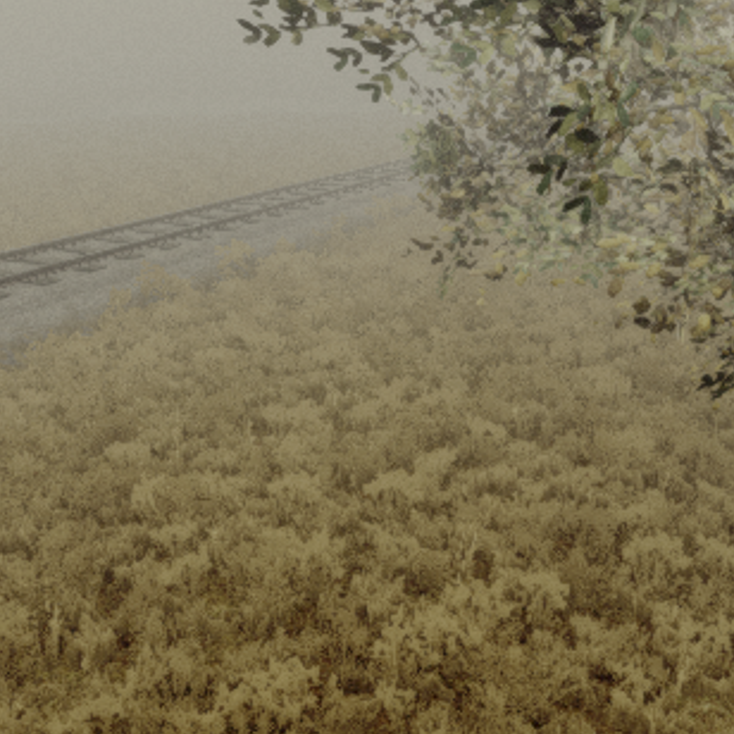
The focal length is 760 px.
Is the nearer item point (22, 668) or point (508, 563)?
point (22, 668)

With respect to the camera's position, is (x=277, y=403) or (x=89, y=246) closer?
(x=277, y=403)

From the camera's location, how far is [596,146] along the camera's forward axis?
5.32 meters

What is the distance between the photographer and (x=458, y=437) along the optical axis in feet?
34.2

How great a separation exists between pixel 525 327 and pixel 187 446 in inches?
250

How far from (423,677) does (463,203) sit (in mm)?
6994

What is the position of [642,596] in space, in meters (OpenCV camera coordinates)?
(2.64, 2.19, 6.99)

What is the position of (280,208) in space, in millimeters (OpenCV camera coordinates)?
(-2289, -4543, 22301)

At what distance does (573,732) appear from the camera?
5908mm

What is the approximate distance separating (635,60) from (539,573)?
453 centimetres

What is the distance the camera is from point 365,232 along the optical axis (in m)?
20.5

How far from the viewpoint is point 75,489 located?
9087mm

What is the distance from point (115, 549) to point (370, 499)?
2767 mm

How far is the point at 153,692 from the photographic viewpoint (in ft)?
21.2

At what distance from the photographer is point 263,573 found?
7.40 metres

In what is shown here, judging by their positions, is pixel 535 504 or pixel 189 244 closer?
pixel 535 504

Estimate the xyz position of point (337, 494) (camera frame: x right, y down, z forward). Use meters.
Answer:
(-0.27, 1.48, 9.21)

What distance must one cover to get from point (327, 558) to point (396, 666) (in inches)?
54.9

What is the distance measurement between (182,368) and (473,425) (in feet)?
17.2

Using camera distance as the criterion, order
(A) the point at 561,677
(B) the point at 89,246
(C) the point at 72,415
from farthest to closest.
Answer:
(B) the point at 89,246 → (C) the point at 72,415 → (A) the point at 561,677

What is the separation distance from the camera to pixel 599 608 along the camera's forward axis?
7283 millimetres

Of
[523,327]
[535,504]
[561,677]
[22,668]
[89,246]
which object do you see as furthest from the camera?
[89,246]

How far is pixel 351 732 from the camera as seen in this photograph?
6.07 meters
